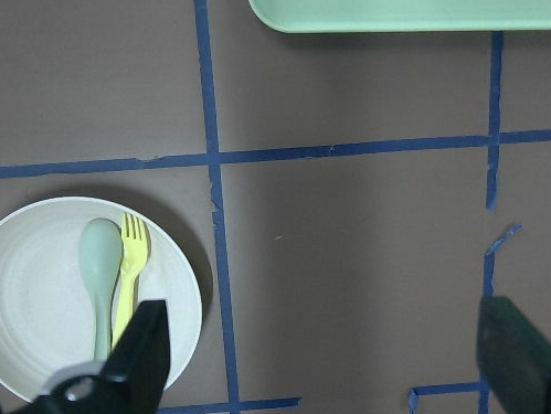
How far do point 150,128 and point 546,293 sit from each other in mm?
382

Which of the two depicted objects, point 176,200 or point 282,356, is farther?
point 282,356

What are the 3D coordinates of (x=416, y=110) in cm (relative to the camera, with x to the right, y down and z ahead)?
(11.9, -8.1, 42.8)

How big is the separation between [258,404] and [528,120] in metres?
0.35

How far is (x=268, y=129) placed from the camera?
430 millimetres

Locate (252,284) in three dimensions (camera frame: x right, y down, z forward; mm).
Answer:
(-21, 69, 464)

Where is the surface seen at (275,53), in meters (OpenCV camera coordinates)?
(0.000, -0.124, 0.414)

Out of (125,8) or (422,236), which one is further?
(422,236)

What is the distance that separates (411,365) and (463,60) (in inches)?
11.02

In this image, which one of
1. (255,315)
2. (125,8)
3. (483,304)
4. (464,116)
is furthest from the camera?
(255,315)

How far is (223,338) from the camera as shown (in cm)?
47.6

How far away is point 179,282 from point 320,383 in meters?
0.17

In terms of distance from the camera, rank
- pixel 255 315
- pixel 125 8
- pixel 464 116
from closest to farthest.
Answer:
pixel 125 8
pixel 464 116
pixel 255 315

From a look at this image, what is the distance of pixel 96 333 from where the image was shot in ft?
1.52

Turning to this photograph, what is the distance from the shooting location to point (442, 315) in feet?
1.56

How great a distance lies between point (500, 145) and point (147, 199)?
30.6 centimetres

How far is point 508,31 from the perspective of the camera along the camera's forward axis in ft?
1.36

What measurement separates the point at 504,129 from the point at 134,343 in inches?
15.71

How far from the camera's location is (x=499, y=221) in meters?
0.45

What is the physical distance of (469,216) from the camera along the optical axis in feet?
1.48

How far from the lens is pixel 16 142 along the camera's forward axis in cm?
42.8

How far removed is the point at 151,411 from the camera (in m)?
0.13

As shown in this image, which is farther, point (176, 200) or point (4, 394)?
point (4, 394)
